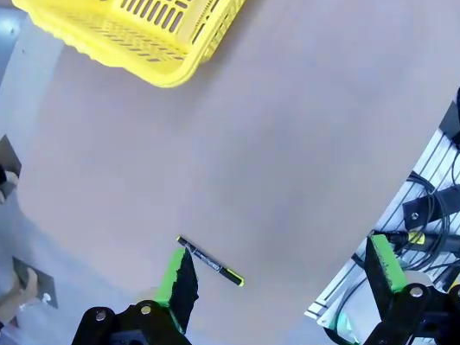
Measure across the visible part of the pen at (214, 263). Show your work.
True size ≈ 13.4 cm
Edge pixels: (176, 238), (243, 283)
Size in the image = √((243 - 176)² + (283 - 238)²) = 81 px
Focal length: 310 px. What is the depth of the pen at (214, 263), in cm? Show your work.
Distance = focal length · true size / size in the image = 310 · 13.4 / 81 = 51.3 cm
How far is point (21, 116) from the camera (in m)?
1.390
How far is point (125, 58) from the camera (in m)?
0.252
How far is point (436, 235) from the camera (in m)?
0.594
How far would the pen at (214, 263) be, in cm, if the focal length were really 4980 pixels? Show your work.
Distance = focal length · true size / size in the image = 4980 · 13.4 / 81 = 823.9 cm
